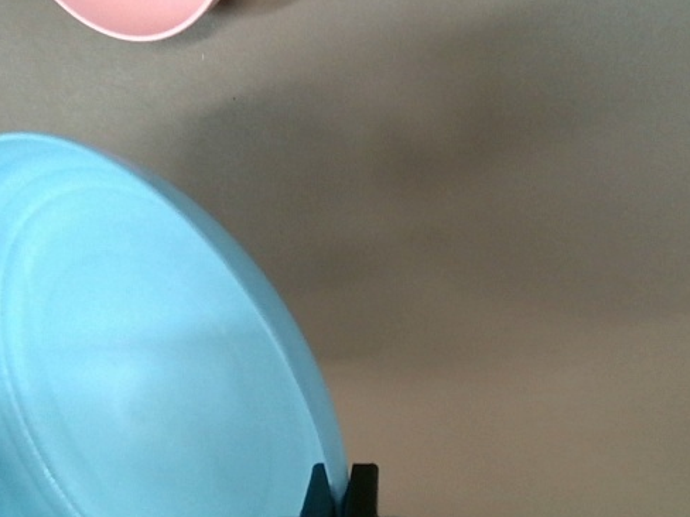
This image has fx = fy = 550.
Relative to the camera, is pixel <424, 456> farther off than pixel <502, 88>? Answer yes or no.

Yes

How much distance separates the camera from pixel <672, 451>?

0.393 meters

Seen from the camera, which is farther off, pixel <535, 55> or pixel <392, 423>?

Pixel <392, 423>

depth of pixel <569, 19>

0.294 meters

